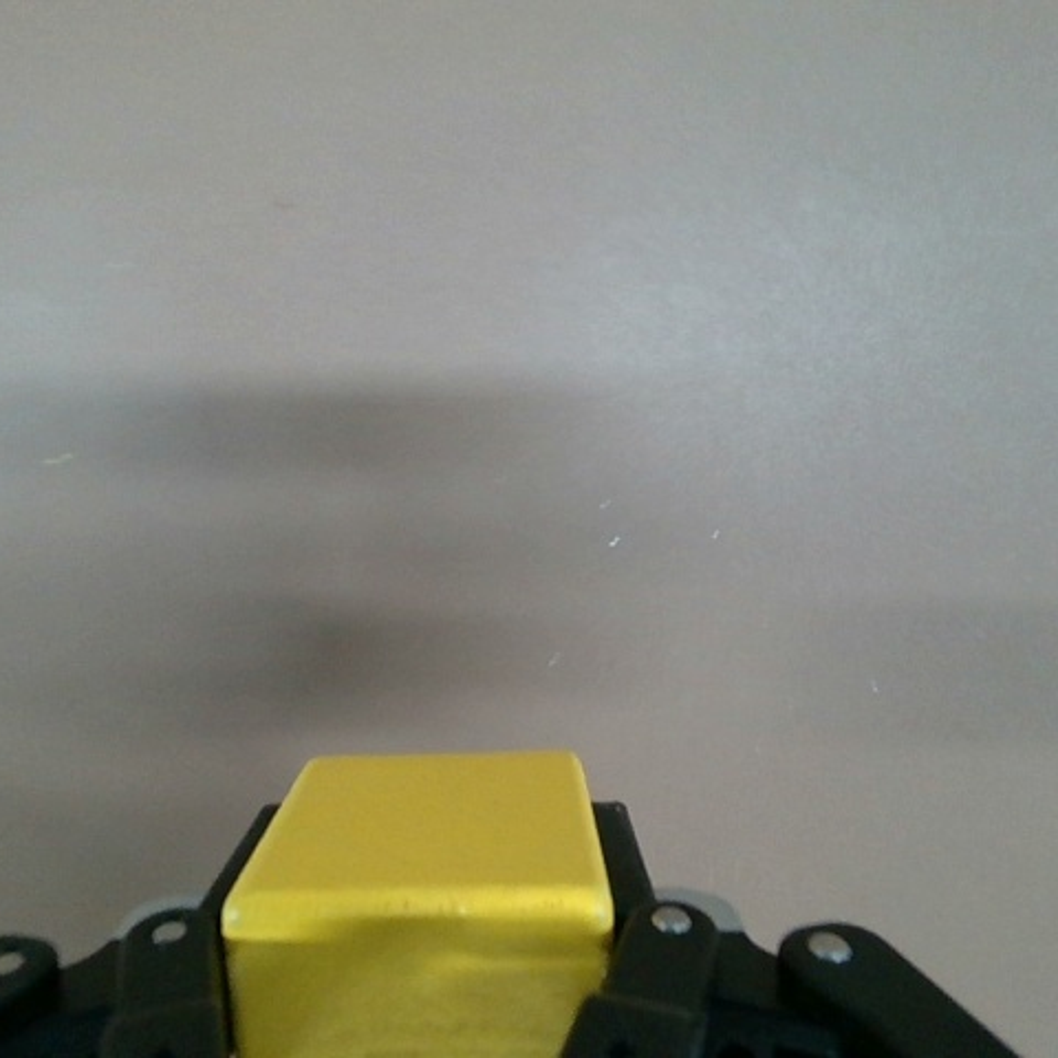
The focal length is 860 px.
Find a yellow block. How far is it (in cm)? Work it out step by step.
Location: (417, 909)
Endpoints: (225, 904), (611, 904)
Size in pixels = 611 − 225 = 386 px
True size ≈ 5.0 cm
Depth = focal length × true size ÷ size in pixels = 860 × 5.0 ÷ 386 = 11.1 cm
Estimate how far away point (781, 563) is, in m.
0.307
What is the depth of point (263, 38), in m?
0.283
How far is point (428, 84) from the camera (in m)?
0.284
